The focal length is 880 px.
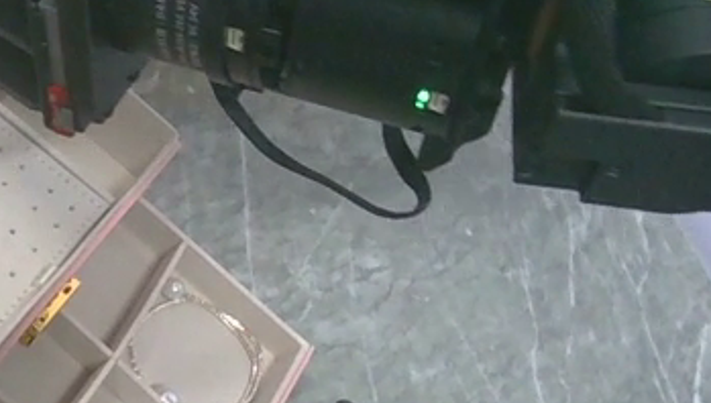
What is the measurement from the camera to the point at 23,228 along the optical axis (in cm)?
35.3

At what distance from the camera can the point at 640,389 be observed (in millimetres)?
679

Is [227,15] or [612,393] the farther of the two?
[612,393]

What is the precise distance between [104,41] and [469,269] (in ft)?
1.356

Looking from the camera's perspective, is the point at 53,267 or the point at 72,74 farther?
the point at 53,267

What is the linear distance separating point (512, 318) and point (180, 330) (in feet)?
0.869

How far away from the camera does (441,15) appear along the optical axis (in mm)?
234

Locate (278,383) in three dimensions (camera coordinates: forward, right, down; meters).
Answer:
(0.455, -0.040, 0.095)

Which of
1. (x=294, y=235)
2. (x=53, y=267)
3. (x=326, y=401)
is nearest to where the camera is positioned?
(x=53, y=267)

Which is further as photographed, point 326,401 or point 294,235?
point 294,235

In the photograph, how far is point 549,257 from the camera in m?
0.693

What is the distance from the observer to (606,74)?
22.7 centimetres

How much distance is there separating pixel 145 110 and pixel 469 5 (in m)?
0.221

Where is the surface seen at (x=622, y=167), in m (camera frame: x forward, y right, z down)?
(0.239, 0.064, -0.007)

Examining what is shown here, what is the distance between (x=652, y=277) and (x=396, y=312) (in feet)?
0.921

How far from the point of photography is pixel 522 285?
25.88 inches

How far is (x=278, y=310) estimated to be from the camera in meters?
0.513

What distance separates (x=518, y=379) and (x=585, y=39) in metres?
0.416

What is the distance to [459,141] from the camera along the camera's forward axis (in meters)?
0.258

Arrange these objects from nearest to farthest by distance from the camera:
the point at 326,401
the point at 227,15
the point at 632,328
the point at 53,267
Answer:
1. the point at 227,15
2. the point at 53,267
3. the point at 326,401
4. the point at 632,328

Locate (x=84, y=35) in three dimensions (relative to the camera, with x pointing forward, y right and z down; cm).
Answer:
(25.0, -7.8, -4.8)

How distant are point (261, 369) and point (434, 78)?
272 mm

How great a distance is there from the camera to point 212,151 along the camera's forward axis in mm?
544
